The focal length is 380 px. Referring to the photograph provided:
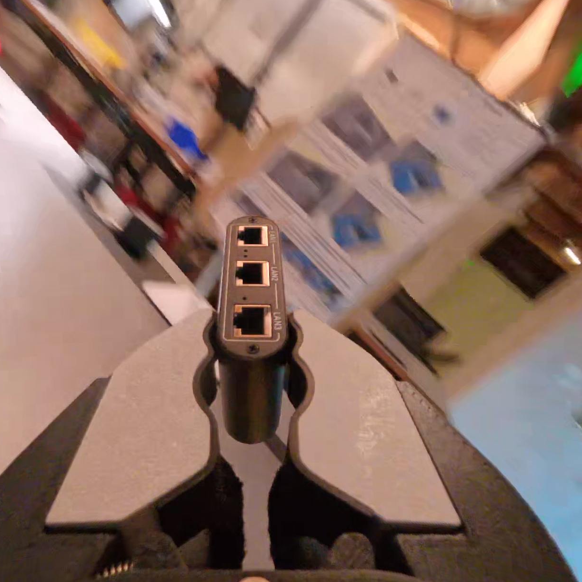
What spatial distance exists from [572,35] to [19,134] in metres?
3.184

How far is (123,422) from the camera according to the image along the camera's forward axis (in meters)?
0.075

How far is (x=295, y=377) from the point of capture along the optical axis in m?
0.101

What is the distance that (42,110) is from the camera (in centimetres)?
272.4

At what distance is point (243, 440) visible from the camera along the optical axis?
13.9 cm

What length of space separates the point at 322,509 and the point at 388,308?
258.1 centimetres

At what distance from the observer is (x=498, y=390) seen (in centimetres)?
430.8

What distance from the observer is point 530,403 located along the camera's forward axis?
4.195 meters

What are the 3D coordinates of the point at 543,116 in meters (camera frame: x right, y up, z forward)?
(2.183, 1.457, 3.876)

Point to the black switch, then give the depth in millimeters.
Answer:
(253, 286), 132 millimeters

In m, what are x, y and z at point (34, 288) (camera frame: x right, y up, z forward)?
(-0.317, -0.003, 0.443)

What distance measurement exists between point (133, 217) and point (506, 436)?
185.54 inches

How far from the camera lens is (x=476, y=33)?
4.294m

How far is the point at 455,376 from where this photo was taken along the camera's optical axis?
503.2 centimetres
